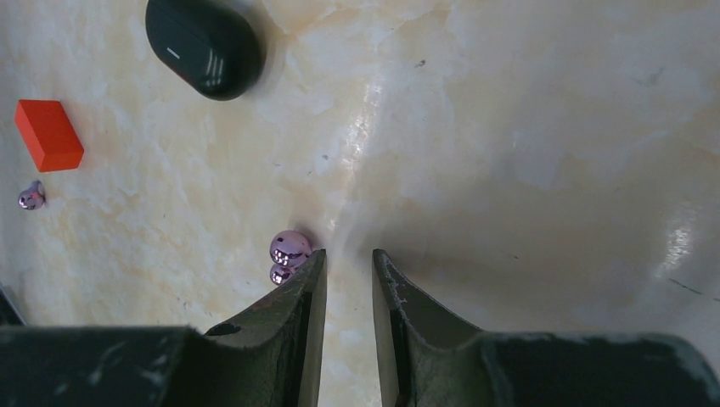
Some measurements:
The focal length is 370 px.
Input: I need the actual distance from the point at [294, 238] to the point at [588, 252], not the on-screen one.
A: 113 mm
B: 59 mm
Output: A
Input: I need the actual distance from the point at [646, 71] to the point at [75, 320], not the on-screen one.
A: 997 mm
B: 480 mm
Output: B
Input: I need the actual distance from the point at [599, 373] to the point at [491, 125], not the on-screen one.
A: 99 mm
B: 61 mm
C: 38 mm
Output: A
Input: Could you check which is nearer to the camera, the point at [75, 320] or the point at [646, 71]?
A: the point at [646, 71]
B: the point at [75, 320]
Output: A
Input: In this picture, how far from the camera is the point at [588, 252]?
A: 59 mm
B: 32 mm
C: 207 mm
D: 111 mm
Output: D
